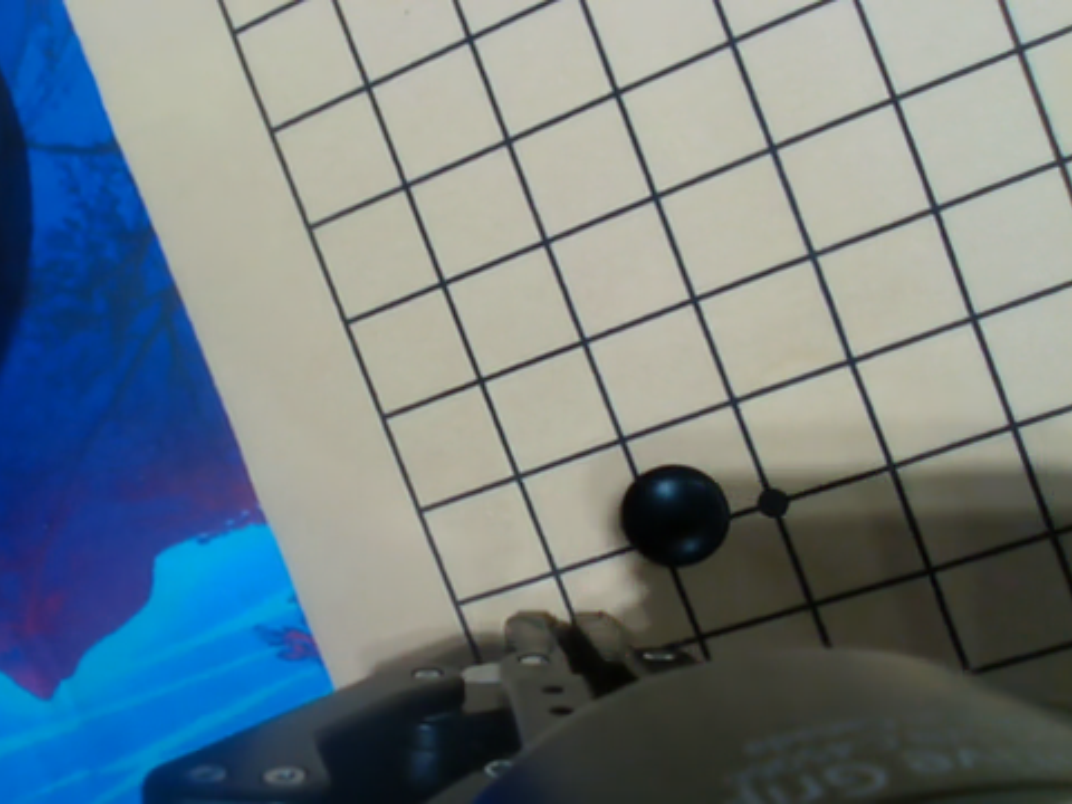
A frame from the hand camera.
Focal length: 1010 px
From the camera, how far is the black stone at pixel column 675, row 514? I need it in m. I'd estimate 0.212 m.
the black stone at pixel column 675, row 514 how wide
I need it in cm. Somewhere near 2.2 cm.
